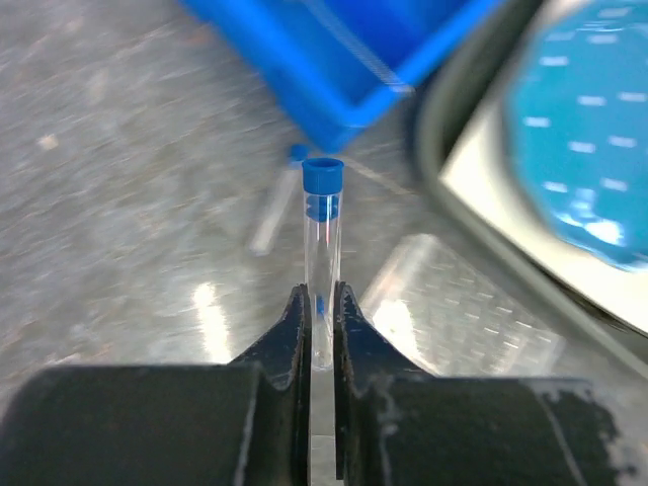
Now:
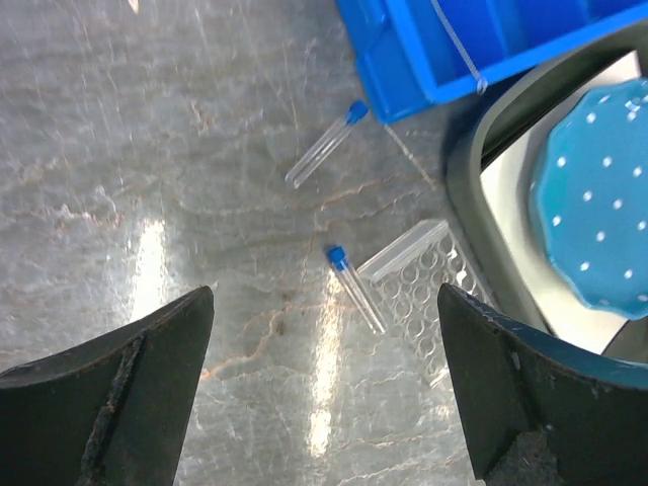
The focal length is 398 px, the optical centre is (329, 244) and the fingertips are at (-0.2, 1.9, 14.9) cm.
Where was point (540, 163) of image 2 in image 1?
[510, 134]
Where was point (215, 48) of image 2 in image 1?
[136, 150]
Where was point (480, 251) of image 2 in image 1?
[481, 250]
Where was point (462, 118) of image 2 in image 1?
[415, 114]
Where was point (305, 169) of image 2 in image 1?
[266, 232]
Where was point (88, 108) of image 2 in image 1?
[40, 256]
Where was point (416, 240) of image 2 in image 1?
[404, 262]
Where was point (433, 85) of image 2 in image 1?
[347, 109]
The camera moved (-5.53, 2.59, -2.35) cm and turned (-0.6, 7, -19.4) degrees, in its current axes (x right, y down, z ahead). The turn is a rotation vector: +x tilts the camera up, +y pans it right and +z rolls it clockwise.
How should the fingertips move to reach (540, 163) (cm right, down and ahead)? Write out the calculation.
In image 1: (510, 134)
Lens distortion: small
Corrected for the turn = (510, 134) rotated by (0.6, -7, 19.4) degrees = (480, 191)
Parallax in x = 480 − 540 = -60 px
Pixels from centre = 480 − 329 = 151 px
Depth = (focal length × move right − pixels from centre × move ahead) / parallax = (398 × (-5.53) − 151 × (-2.35)) / (-60) = (-2200.94 − (-354.85)) / (-60) = -1846.09 / (-60) = 30.8 cm
Right of the camera = (x − centre x) × depth / focal length = (540 − 329) × 30.8 / 398 = 16.3 cm
Down from the camera = (y − centre y) × depth / focal length = (163 − 244) × 30.8 / 398 = -6.3 cm
From the fingertips = (right, down, depth) − fingertips = (16.3, -6.3, 30.8) − (-0.2, 1.9, 14.9) = (16.5, -8.2, 15.9) cm
Between the fingers? no
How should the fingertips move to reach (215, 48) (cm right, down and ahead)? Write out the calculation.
In image 1: (136, 150)
Lens distortion: small
Corrected for the turn = (136, 150) rotated by (0.6, -7, 19.4) degrees = (119, 68)
Parallax in x = 119 − 215 = -96 px
Pixels from centre = 119 − 329 = -210 px
Depth = (focal length × move right − pixels from centre × move ahead) / parallax = (398 × (-5.53) − (-210) × (-2.35)) / (-96) = (-2200.94 − 493.5) / (-96) = -2694.44 / (-96) = 28.1 cm
Right of the camera ≈ -8.2 cm
Down from the camera ≈ -14.1 cm
From the fingertips = (right, down, depth) − fingertips = (-8.2, -14.1, 28.1) − (-0.2, 1.9, 14.9) = (-8.0, -16.0, 13.2) cm
Between the fingers? no
